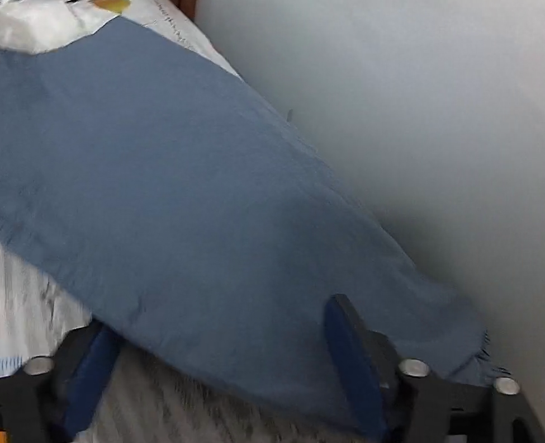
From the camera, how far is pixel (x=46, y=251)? Looks like 96 millimeters.
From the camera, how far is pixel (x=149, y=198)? Looks like 125 millimeters.
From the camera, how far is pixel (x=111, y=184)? Looks like 124 millimeters.
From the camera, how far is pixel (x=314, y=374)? Looks like 102 millimeters.
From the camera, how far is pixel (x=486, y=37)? Looks like 157 millimeters.
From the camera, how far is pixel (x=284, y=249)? Looks like 128 millimeters.
